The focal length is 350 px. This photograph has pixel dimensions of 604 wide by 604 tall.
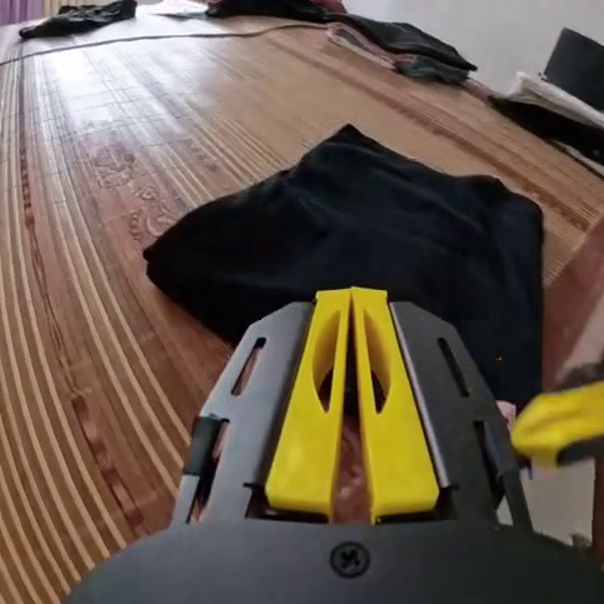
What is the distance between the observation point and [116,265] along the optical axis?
0.288 meters

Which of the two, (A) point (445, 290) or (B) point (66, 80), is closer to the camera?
(A) point (445, 290)

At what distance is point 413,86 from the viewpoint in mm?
789

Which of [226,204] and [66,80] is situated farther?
[66,80]

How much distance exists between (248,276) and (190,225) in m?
0.064

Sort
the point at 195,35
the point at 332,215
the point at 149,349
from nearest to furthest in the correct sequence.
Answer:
the point at 149,349
the point at 332,215
the point at 195,35

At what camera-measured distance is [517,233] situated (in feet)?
1.266

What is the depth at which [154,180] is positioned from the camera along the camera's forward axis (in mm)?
371

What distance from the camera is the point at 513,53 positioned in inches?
84.50

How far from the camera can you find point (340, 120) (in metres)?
0.560

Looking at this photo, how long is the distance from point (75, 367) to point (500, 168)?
0.690m

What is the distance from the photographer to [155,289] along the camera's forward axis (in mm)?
279

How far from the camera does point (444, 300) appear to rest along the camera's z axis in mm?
310

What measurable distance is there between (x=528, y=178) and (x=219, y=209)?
58.1 cm

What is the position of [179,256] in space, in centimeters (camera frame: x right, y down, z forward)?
(-9.7, -3.5, 26.9)

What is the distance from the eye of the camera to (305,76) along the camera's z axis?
2.305ft

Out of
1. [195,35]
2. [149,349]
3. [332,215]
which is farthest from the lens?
[195,35]

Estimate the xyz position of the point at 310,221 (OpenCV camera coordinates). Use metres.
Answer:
(0.007, -0.076, 0.329)

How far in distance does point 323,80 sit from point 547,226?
571mm

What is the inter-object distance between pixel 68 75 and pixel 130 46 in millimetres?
249

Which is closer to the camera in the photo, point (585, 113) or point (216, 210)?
point (216, 210)

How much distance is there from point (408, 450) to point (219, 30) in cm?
123.2

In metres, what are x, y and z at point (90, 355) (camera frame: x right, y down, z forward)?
(-0.155, 0.039, 0.232)
